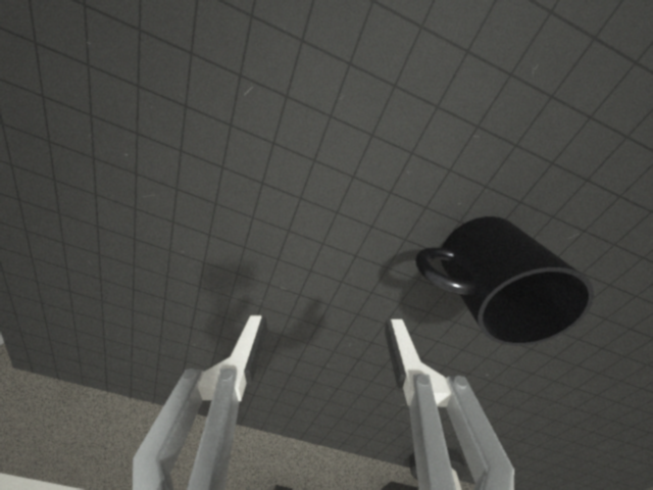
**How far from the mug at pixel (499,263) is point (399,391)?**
26.3cm

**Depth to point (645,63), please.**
16.9cm

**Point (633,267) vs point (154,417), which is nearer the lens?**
point (633,267)

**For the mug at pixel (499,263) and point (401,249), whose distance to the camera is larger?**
point (401,249)

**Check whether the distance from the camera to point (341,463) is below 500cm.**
yep

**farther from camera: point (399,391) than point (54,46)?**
yep

